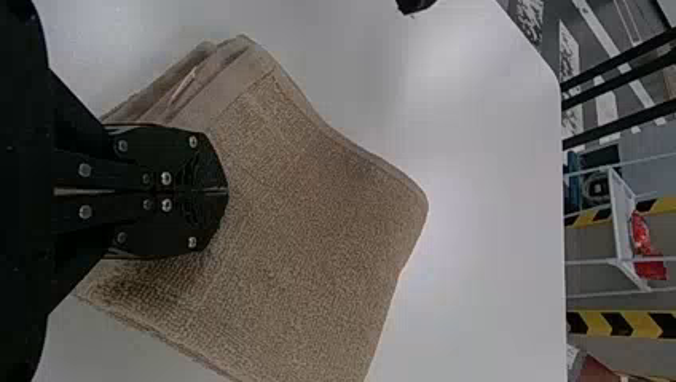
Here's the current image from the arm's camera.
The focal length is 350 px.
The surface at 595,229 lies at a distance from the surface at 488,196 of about 210 centimeters.
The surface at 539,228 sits 46 centimeters from the camera.
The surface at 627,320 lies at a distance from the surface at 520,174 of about 178 centimeters.
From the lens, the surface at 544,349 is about 39 centimeters away.
